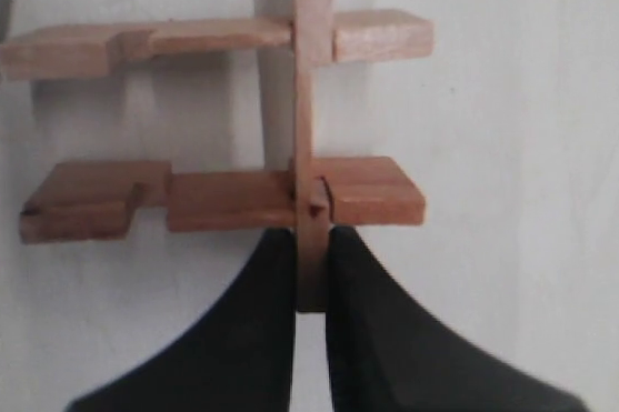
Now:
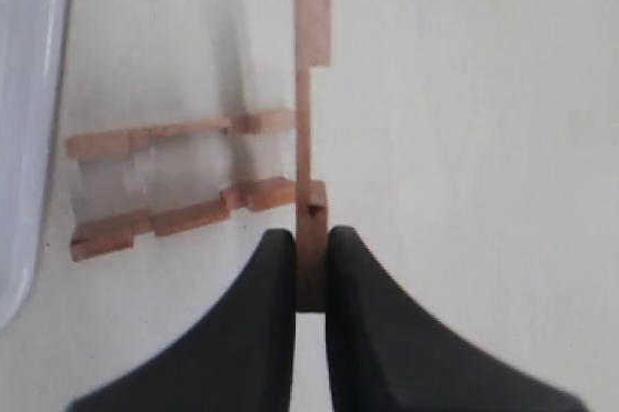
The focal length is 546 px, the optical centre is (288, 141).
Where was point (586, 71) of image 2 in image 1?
out of view
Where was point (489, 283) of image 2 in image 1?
[605, 360]
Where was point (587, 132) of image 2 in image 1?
out of view
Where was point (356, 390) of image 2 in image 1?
on the gripper
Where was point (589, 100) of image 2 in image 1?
out of view
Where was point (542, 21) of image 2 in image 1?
out of view
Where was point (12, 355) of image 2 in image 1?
out of view
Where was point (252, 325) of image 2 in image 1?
on the gripper
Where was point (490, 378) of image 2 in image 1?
on the gripper
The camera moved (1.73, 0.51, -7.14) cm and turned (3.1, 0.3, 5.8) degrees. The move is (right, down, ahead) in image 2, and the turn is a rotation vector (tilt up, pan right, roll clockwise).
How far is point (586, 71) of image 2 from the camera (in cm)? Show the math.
In image 1: out of view, so can't triangulate
Depth ≈ 24.5 cm
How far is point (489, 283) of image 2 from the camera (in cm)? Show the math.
In image 1: (605, 360)
Lens distortion: small
Without the rotation = (605, 360) rotated by (-3.1, -0.3, -5.8) degrees = (630, 360)
Shift in x = 630 - 489 = 141 px
Pixels from centre = 630 - 288 = 342 px
Depth = (focal length · move right - pixels from centre · move ahead) / shift = (546 · 1.73 - 342 · (-7.14)) / 141 = (944.58 - (-2441.88)) / 141 = 3386.46 / 141 = 24.0 cm
